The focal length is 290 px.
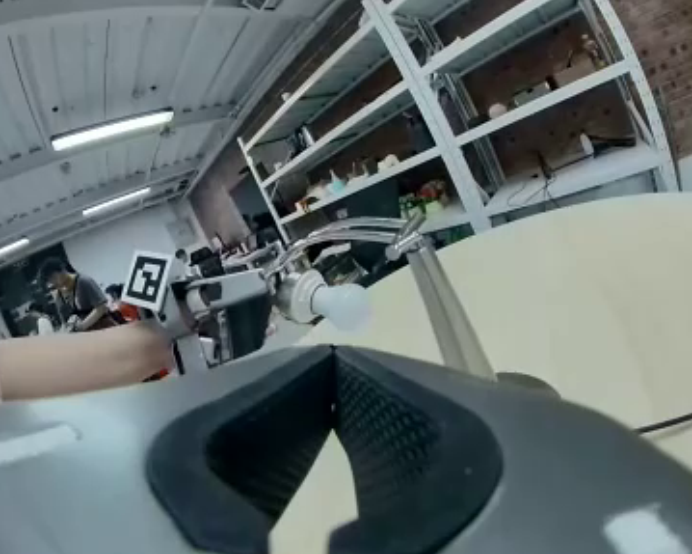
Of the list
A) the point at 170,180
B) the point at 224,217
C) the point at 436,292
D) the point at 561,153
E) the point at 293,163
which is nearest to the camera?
the point at 436,292

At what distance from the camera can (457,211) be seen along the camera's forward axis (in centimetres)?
161.5

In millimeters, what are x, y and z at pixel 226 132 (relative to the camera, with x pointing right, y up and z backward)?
(-1725, 1999, -3600)

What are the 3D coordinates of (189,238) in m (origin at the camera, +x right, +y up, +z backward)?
(-2.766, 0.592, -4.768)

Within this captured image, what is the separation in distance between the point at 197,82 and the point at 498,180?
10.237 ft

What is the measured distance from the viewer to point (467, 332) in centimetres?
22.2

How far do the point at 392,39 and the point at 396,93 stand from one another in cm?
29.7

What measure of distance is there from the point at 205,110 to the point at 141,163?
4.703 feet

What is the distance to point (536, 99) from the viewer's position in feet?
3.394

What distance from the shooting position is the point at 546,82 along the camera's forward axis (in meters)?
1.002

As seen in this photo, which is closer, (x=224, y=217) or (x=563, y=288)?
(x=563, y=288)

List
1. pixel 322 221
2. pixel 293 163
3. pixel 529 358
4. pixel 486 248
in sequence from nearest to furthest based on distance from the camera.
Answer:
pixel 529 358, pixel 486 248, pixel 293 163, pixel 322 221

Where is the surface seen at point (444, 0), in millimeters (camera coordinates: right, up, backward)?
(617, 1594, -1194)

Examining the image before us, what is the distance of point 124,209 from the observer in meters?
4.044

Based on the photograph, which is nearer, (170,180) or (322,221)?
(322,221)

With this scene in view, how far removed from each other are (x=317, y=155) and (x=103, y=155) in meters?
2.914

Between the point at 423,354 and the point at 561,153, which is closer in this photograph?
the point at 423,354

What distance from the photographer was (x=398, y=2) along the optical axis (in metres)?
1.077

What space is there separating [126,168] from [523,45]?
4989 millimetres

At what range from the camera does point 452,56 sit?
3.666 ft

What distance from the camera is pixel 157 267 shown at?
294 mm

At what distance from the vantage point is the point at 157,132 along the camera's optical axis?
2.591m

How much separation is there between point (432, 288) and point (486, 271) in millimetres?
487
